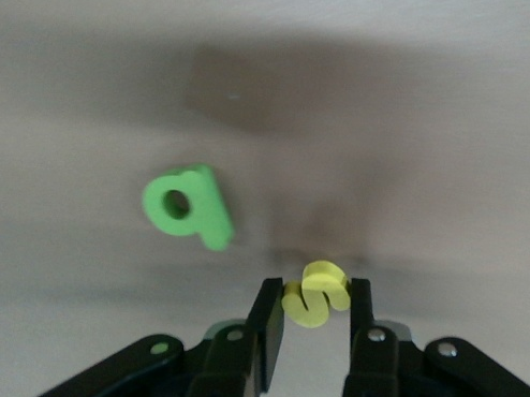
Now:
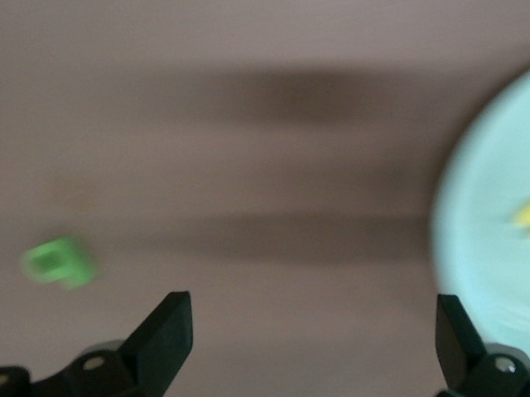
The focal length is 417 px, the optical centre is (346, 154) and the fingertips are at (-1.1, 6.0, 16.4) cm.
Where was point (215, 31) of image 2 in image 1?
out of view
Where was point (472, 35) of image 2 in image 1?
out of view
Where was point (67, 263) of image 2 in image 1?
[207, 205]
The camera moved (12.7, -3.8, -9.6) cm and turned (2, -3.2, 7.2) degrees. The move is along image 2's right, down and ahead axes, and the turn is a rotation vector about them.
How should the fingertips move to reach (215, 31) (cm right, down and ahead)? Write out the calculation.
Same point in image 1: out of view, so can't triangulate
Depth ≈ 21.6 cm
Right of the camera = (x - centre x) * depth / focal length = (215 - 346) * 21.6 / 417 = -6.8 cm
Down from the camera = (y - centre y) * depth / focal length = (31 - 154) * 21.6 / 417 = -6.4 cm
From the fingertips = (right, down, depth) - fingertips = (-6.8, -6.4, 21.6) - (-1.1, 6.0, 16.4) = (-5.7, -12.4, 5.2) cm
Between the fingers? no
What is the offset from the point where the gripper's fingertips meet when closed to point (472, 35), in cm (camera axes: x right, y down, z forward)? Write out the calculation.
Same point in image 1: out of view, so can't triangulate
Depth ≈ 21.6 cm
Right of the camera = (x - centre x) * depth / focal length = (472 - 346) * 21.6 / 417 = 6.5 cm
Down from the camera = (y - centre y) * depth / focal length = (35 - 154) * 21.6 / 417 = -6.2 cm
From the fingertips = (right, down, depth) - fingertips = (6.5, -6.2, 21.6) - (-1.1, 6.0, 16.4) = (7.6, -12.2, 5.2) cm
Between the fingers? no
